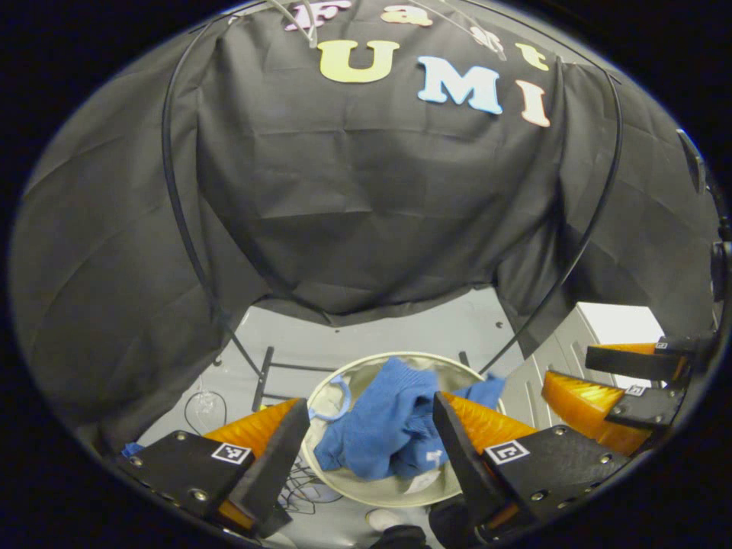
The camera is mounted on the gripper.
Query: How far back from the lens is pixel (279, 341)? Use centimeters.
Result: The depth is 112.2 cm.
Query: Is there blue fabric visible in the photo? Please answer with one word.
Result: Yes
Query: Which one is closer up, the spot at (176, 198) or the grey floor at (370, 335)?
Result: The spot at (176, 198), by the look of it.
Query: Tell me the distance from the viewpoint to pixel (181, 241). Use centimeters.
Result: Pixel (181, 241) sits about 73.3 cm away.
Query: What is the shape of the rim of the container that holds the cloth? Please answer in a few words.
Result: Round
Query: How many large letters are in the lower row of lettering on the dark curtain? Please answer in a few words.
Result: Three letters
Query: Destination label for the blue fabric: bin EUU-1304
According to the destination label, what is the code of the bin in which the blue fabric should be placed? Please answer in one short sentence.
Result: The blue fabric should be placed in bin EUU-1304.
